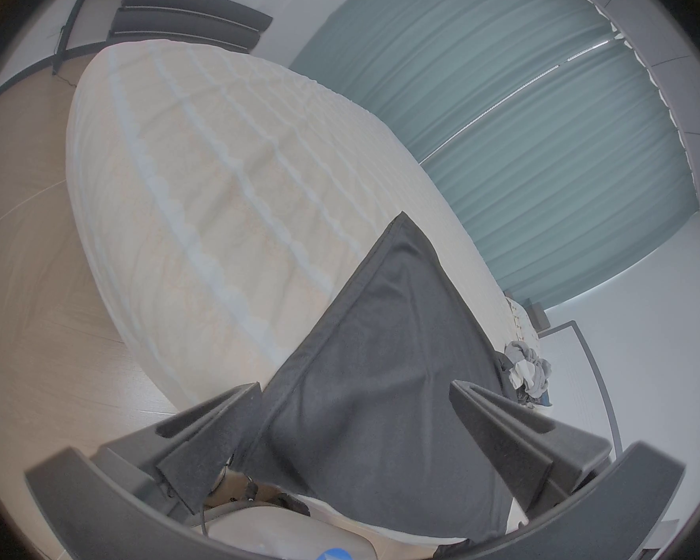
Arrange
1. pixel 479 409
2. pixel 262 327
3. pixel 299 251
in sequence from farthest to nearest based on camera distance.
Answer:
pixel 299 251, pixel 262 327, pixel 479 409

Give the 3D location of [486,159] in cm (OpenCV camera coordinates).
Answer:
(99.3, -89.3, 120.1)

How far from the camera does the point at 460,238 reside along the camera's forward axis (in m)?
0.867

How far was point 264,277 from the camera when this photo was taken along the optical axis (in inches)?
5.91

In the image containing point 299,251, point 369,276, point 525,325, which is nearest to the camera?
point 299,251

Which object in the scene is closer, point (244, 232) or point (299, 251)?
point (244, 232)

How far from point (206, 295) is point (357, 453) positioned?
16.1cm

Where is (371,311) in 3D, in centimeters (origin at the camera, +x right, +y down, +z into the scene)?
(2.2, 3.3, 21.2)

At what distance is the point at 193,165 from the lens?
139mm

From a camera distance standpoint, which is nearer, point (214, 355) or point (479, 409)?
point (479, 409)

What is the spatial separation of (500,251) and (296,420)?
6.176 ft

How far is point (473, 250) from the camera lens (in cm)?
107.1

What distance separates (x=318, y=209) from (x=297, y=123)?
209 mm

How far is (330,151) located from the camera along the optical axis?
332 millimetres

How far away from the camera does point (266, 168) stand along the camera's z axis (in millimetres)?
200

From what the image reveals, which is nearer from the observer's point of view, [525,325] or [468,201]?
[525,325]

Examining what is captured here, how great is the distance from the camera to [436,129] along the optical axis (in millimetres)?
1260

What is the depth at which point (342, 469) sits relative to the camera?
118 mm

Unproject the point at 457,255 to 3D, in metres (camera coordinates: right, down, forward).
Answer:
(0.359, -0.083, 0.638)

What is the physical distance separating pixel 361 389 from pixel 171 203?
8.29 inches

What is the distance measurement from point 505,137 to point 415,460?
1.838 meters

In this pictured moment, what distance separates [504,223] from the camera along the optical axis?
134.5 cm
